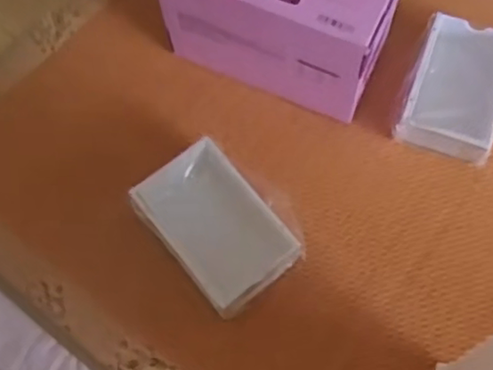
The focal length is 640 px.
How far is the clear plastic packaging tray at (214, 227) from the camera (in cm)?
78.3
